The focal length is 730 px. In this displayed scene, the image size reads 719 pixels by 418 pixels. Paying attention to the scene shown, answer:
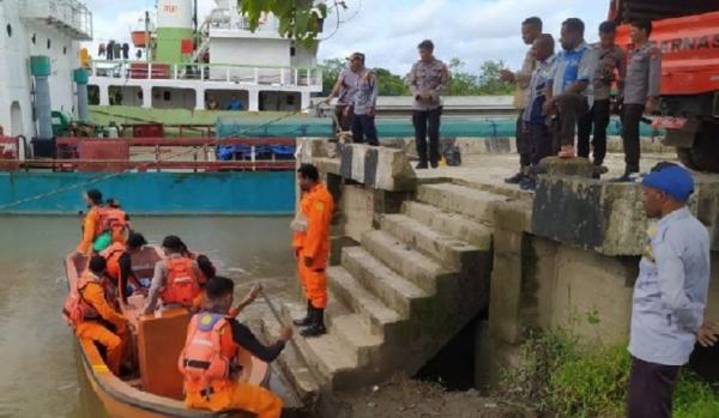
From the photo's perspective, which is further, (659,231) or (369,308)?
(369,308)

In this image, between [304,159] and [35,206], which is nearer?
[304,159]

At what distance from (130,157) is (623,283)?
583 inches

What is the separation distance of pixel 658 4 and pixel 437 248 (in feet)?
9.59

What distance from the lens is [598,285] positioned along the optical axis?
4.68 meters

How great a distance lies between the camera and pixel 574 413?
4465 millimetres

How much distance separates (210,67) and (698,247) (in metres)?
25.6

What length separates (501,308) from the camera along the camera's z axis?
17.6ft

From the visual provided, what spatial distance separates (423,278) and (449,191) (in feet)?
4.50

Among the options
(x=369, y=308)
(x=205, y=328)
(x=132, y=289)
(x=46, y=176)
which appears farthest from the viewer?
(x=46, y=176)

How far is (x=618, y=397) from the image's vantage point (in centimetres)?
434

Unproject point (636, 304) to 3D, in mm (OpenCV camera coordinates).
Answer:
(1286, 445, 3369)

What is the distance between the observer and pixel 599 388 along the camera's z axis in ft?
14.3

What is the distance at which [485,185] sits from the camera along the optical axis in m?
6.79

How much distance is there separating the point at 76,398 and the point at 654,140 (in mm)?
9630

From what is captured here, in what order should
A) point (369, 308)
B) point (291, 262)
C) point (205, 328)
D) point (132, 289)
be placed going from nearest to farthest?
1. point (205, 328)
2. point (369, 308)
3. point (132, 289)
4. point (291, 262)

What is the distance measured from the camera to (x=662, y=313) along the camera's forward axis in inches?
128

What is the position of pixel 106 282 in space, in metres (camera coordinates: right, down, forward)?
(-2.30, 0.66, 6.59)

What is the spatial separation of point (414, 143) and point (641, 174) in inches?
233

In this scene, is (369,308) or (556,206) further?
(369,308)

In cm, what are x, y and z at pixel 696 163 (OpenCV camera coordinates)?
(283, -38, 610)

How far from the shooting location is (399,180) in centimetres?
739

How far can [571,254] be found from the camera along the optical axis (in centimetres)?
496
